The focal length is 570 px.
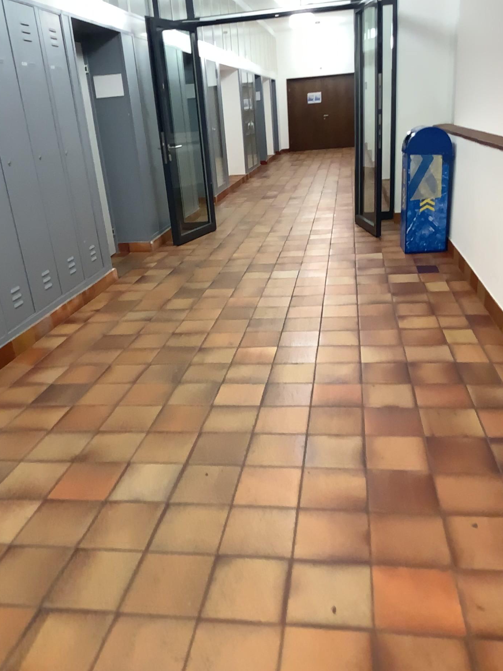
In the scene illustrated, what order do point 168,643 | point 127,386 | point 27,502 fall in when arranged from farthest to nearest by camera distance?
point 127,386 > point 27,502 > point 168,643

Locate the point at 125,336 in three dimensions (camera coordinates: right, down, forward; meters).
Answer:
(-0.84, 0.01, 3.83)

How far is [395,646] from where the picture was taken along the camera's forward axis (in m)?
1.52

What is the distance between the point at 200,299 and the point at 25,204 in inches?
55.8

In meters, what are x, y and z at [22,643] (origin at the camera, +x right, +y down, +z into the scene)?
(-0.64, 0.86, 1.61)

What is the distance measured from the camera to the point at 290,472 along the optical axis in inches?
90.1

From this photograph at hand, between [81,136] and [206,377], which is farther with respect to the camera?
[81,136]

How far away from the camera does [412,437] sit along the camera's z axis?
8.07ft

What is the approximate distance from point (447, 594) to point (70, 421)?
1.89 meters

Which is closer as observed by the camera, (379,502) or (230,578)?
(230,578)

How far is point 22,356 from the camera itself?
3.63 meters

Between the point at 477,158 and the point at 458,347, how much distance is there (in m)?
1.73

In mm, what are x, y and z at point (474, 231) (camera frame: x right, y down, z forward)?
(1690, -788, 4357)

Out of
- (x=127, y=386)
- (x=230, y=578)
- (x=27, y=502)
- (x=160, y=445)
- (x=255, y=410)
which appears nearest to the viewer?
(x=230, y=578)

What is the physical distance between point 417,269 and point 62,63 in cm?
327

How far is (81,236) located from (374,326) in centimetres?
256

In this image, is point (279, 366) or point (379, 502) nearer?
point (379, 502)

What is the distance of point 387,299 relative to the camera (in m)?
4.14

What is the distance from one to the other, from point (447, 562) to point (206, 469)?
984 mm

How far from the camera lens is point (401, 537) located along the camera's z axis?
1906 millimetres

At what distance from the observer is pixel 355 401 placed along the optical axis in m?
2.79

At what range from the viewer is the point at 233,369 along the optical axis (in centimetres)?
323

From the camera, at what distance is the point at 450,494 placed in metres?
2.10
